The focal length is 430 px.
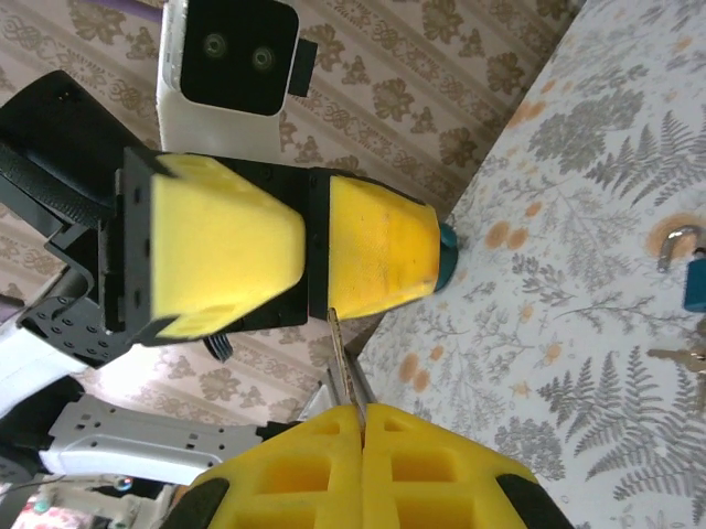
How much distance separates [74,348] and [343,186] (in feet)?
0.754

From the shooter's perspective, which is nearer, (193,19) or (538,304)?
(193,19)

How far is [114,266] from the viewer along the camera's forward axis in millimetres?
147

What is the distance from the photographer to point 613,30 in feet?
1.741

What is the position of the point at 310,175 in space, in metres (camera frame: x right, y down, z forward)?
(-0.016, -0.032, 0.155)

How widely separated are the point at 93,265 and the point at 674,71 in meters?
0.518

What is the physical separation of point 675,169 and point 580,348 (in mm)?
171

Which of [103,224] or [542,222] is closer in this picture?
[103,224]

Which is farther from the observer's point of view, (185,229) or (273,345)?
(273,345)

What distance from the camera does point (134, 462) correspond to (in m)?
0.383

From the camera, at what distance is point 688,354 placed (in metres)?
0.276

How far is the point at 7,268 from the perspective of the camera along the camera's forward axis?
63.5 cm

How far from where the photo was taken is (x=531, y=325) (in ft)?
1.352

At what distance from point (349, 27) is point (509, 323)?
0.496m

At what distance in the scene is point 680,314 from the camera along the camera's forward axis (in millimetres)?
297

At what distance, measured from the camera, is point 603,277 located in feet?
1.202

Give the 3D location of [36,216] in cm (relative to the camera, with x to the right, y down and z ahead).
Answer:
(-16.4, -2.4, 21.8)
